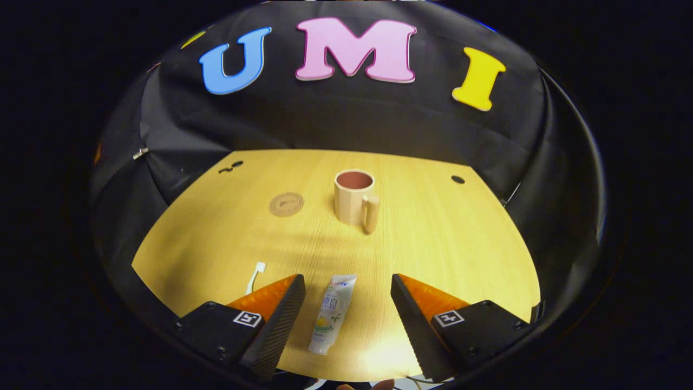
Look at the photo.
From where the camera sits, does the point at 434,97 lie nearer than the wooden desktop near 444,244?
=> No.
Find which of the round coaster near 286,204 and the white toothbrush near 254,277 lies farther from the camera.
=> round coaster
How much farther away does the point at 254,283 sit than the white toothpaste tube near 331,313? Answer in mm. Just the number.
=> 43
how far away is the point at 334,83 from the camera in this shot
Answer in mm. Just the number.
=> 415
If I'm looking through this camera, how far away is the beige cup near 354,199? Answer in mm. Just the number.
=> 312
